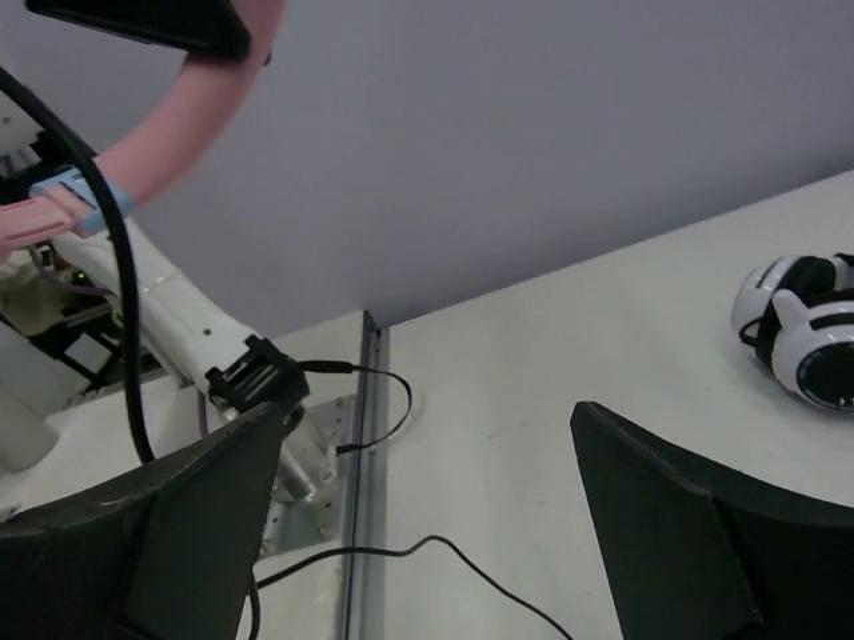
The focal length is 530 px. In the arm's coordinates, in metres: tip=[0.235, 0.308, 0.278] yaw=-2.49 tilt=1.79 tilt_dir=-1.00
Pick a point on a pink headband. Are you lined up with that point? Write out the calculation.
Pink headband: at (164, 147)
Spot straight below the gripper: below the picture
Offset right in the picture ≈ -0.092 m
Offset up in the picture ≈ 0.118 m
Picture right, in the arm's axes = (cos(yaw), sin(yaw)) = (cos(-2.49), sin(-2.49)) = (-0.795, -0.606)
Picture up, in the arm's axes = (-sin(yaw), cos(yaw)) = (0.606, -0.795)
Move = offset right · picture right + offset up · picture up = -0.092 · (-0.795, -0.606) + 0.118 · (0.606, -0.795) = (0.145, -0.038) m
New position = tip + move = (0.235, 0.308) + (0.145, -0.038) = (0.380, 0.270) m
Distance to move = √(0.145² + (-0.038)²) = 0.150 m
Lined up (within 0.02 m)? 0.150 ≥ 0.02, so no
